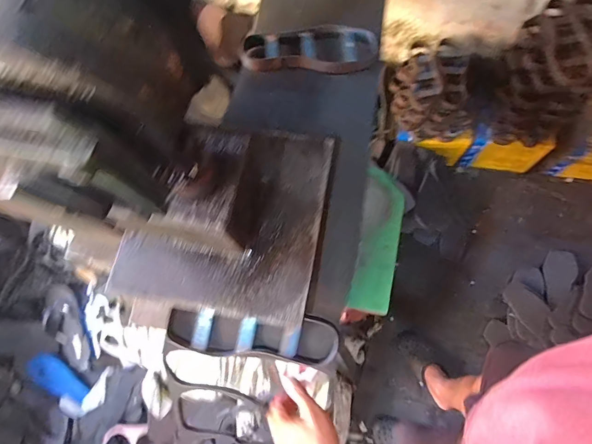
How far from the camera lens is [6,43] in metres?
0.191

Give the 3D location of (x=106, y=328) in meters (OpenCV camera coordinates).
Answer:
(-0.603, 0.339, 1.117)

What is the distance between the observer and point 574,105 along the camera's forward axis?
1.054 metres

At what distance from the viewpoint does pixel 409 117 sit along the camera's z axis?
1.150m

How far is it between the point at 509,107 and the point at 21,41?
48.72 inches

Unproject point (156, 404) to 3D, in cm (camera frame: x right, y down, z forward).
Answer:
(-45.0, 58.8, 113.2)

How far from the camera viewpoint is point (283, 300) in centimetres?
51.0

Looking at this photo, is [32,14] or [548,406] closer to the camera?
[32,14]

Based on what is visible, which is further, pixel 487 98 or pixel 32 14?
pixel 487 98

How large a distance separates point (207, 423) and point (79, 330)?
19.72 inches

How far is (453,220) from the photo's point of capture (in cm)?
133.3

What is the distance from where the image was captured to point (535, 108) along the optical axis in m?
1.078

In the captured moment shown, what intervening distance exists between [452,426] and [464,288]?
0.458 m

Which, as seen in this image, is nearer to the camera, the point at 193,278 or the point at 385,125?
the point at 193,278

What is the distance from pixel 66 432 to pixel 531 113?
174.5 cm

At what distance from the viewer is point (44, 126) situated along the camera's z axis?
0.203m

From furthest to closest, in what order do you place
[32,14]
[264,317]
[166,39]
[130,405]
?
[130,405] → [264,317] → [166,39] → [32,14]

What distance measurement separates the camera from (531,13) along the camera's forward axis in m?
1.010

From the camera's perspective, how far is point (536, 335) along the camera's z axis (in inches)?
45.77

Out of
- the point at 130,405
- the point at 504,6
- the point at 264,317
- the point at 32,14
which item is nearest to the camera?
the point at 32,14

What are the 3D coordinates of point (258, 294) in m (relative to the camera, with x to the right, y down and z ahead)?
(-0.054, 0.105, 0.513)

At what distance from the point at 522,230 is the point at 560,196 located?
7.98 inches

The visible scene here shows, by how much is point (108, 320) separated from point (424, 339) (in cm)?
104.6
